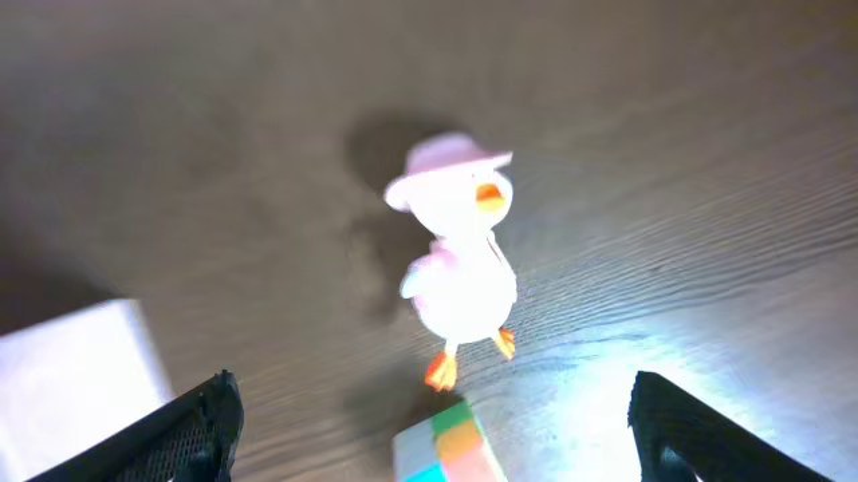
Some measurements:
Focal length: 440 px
Please estimate how far the toy at (453, 192) lies ahead of the gripper tips along its pointing axis. Round it. Don't use digits.
=> Twelve centimetres
If you want to line up with the toy at (453, 192), is it a left or a right move?
=> Right
